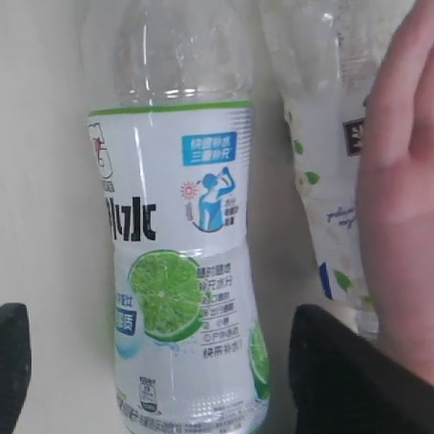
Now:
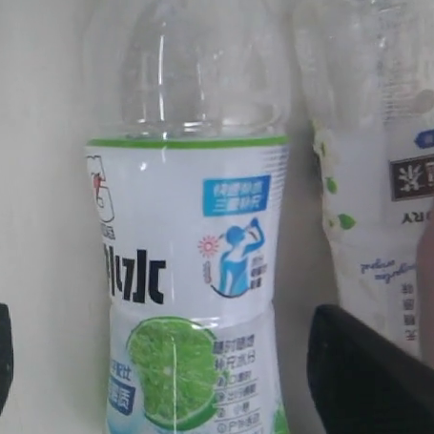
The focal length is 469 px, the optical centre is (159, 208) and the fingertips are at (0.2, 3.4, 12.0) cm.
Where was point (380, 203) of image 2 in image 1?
[337, 159]
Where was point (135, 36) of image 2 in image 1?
[124, 24]
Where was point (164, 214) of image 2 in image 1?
[152, 166]
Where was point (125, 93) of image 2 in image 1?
[117, 70]
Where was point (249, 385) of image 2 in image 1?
[228, 304]
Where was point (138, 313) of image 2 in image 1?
[136, 250]
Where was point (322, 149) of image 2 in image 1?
[290, 117]
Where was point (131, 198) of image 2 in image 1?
[125, 155]
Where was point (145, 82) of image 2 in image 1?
[133, 60]
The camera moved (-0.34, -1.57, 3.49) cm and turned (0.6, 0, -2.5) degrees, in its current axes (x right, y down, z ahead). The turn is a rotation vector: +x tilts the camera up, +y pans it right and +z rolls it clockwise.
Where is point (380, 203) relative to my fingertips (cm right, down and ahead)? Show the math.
Match in image 1: (337, 159)
Lens distortion: small
Without the rotation = (337, 159) rotated by (-0.6, 0, 2.5) degrees = (339, 172)
Disparity in x = 339 - 380 = -41 px
Pixels from centre = 339 - 159 = 180 px
Depth = (focal length * move right - pixels from centre * move ahead) / disparity = (469 * (-0.34) - 180 * 3.49) / (-41) = (-159.46 - 628.2) / (-41) = -787.66 / (-41) = 19.2 cm
Right of the camera = (x - centre x) * depth / focal length = (380 - 159) * 19.2 / 469 = 9.0 cm
Down from the camera = (y - centre y) * depth / focal length = (203 - 208) * 19.2 / 469 = -0.2 cm
From the fingertips = (right, down, depth) - fingertips = (9.0, -0.2, 19.2) - (0.2, 3.4, 12.0) = (8.8, -3.6, 7.2) cm
Between the fingers? no
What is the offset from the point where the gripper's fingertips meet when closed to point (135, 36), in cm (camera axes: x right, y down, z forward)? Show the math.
Match in image 1: (124, 24)
Lens distortion: small
Without the rotation = (124, 24) rotated by (-0.6, 0, 2.5) degrees = (132, 28)
Disparity in y = 28 - 36 = -8 px, too small to triangulate
Estimated depth ~ 14.3 cm
Right of the camera = (x - centre x) * depth / focal length = (135 - 159) * 14.3 / 469 = -0.7 cm
Down from the camera = (y - centre y) * depth / focal length = (36 - 208) * 14.3 / 469 = -5.2 cm
From the fingertips = (right, down, depth) - fingertips = (-0.7, -5.2, 14.3) - (0.2, 3.4, 12.0) = (-0.9, -8.6, 2.3) cm
Between the fingers? no
